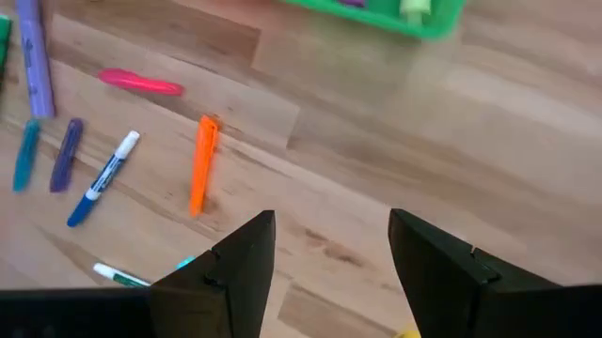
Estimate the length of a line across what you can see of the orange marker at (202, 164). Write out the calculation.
True size ~ 8.8 cm
Edge pixels: (195, 215), (209, 117)
Size in pixels = sqrt((209 - 195)**2 + (215 - 117)**2) = 99 px
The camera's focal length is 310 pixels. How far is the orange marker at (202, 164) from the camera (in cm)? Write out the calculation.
Depth = focal length * true size / size in pixels = 310 * 8.8 / 99 = 27.6 cm
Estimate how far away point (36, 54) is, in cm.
29.6
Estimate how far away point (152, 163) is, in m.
0.28
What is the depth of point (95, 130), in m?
0.30
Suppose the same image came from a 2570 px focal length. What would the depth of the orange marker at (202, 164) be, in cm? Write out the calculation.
Depth = focal length * true size / size in pixels = 2570 * 8.8 / 99 = 228.4 cm
